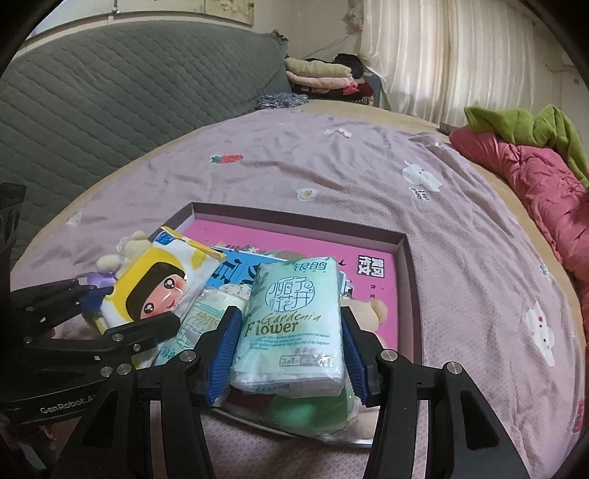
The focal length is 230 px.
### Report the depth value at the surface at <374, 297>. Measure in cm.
It's 21.4 cm away.

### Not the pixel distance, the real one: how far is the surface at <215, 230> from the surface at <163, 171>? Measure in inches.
That's roughly 11.1 in.

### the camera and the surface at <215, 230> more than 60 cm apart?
no

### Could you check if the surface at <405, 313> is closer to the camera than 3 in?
no

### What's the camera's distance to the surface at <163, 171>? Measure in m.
Depth: 0.439 m.

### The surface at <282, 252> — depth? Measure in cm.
26.4 cm, roughly.

